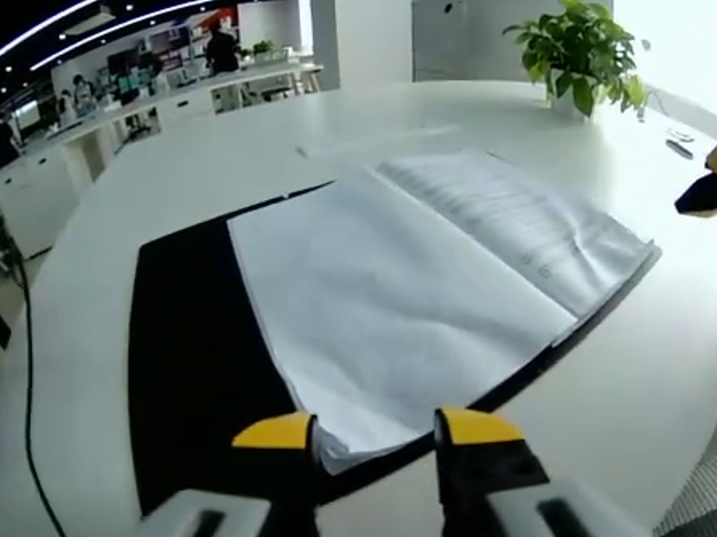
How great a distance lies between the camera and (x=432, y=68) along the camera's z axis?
3064 mm

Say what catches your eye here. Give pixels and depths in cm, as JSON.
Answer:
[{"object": "potted plant", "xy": [579, 52], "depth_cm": 55.2}]

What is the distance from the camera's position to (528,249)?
0.260 m

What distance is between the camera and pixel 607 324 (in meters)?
0.202

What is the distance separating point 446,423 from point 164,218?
1.358 ft

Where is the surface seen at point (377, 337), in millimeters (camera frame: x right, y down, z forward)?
(12, 44, 213)

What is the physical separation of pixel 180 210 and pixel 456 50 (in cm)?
328.7

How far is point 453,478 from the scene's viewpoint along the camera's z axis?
7.1 centimetres

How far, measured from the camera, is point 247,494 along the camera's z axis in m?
0.063

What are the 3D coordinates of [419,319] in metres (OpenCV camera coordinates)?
(0.040, 0.034, 0.220)

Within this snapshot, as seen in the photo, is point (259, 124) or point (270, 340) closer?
point (270, 340)

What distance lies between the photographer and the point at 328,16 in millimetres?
2260

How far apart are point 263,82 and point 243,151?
3764 millimetres

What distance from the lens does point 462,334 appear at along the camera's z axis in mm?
205

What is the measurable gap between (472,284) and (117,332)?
0.293 meters

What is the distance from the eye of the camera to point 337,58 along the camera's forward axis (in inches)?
94.92

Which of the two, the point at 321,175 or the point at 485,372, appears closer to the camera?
the point at 485,372

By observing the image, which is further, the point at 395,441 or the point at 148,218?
the point at 148,218
